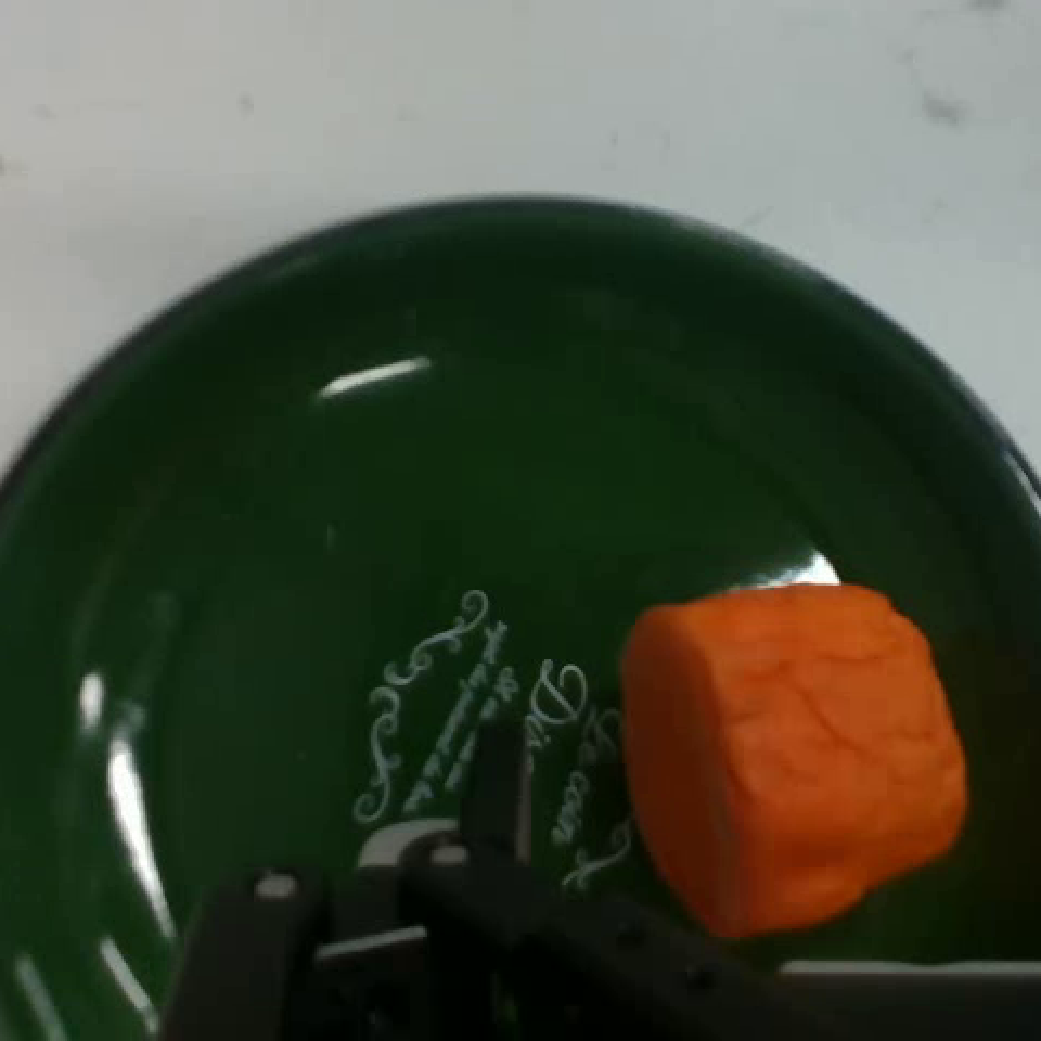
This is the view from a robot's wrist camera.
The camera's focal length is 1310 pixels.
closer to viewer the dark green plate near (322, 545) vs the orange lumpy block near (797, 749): orange lumpy block
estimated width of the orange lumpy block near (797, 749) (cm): 6.4
